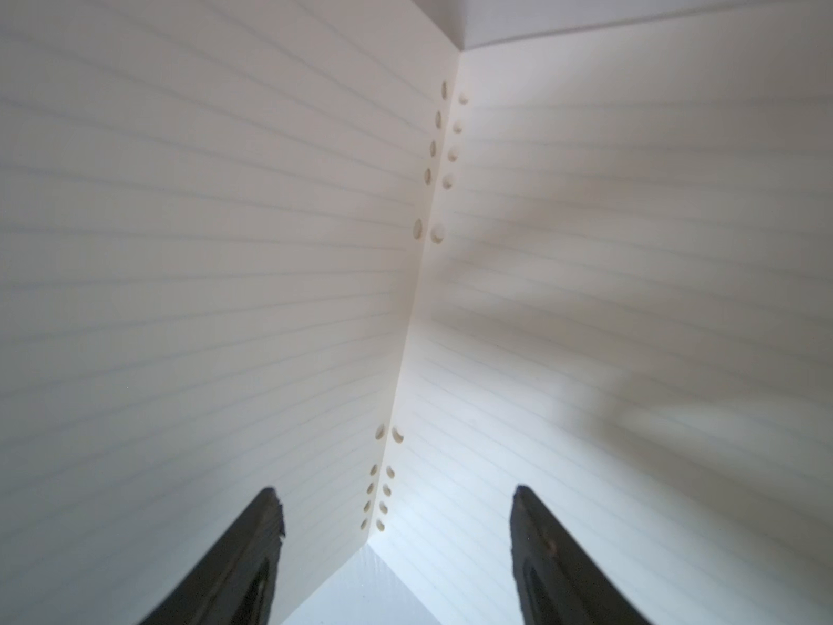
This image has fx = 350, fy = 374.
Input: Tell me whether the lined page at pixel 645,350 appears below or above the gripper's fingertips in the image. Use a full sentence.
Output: In the image, the lined page at pixel 645,350 is above the gripper's fingertips.
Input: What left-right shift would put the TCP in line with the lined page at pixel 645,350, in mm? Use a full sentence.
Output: The left-right offset of the lined page at pixel 645,350 with respect to the end effector is 72 millimetres right.
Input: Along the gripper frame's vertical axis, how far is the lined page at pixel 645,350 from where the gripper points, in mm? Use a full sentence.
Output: The up/down move of the end effector in its own frame that lines it up with the lined page at pixel 645,350 is 35 millimetres up.
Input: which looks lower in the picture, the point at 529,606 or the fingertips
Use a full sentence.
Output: In the picture, the point at 529,606 appears lower than the fingertips.
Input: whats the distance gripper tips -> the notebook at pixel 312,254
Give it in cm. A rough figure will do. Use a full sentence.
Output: The notebook at pixel 312,254 lies roughly 7 centimetres from the fingertips.
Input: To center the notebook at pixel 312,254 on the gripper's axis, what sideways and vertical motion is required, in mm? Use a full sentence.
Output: The alignment correction needed for the notebook at pixel 312,254 in the gripper frame is 21 millimetres left and 57 millimetres up.
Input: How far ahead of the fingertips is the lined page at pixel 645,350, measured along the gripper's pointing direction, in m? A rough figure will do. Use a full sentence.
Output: Depth-wise, along the approach, the lined page at pixel 645,350 lies in front of the fingers by 0.02 metres.
